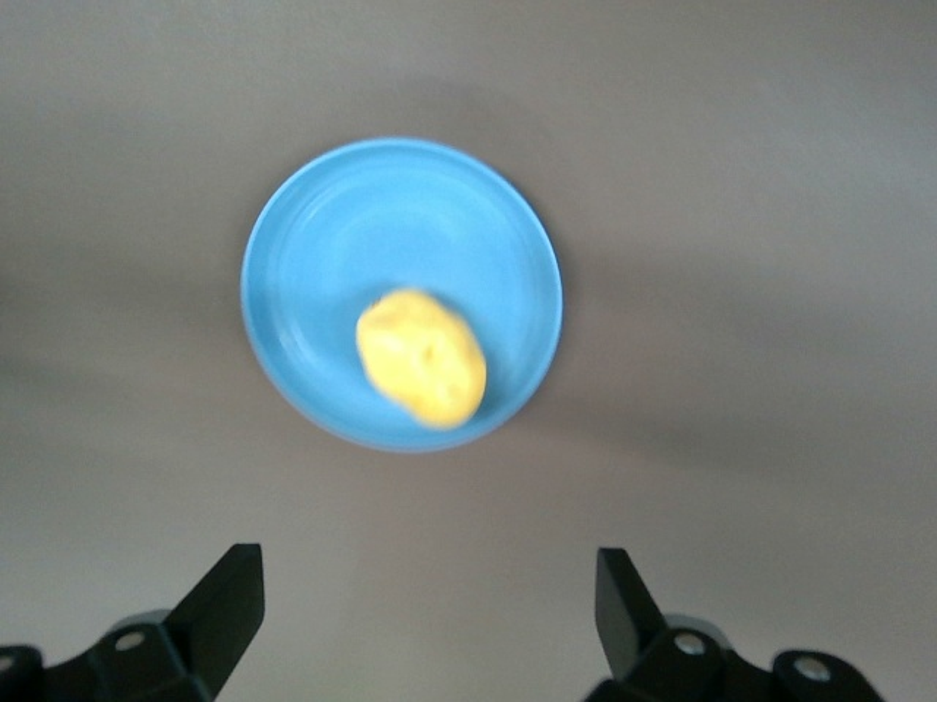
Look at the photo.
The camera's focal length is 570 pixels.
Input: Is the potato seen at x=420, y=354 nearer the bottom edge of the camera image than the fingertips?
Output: No
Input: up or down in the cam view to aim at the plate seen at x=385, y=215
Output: Up
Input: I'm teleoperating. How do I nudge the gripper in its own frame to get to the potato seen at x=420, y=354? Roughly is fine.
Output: 2 cm left, 4 cm up, 17 cm forward
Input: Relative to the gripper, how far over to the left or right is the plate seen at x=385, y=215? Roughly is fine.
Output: 4 cm left
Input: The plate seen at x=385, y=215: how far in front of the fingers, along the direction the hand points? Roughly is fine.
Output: About 20 cm
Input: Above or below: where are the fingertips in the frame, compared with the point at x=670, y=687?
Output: Above
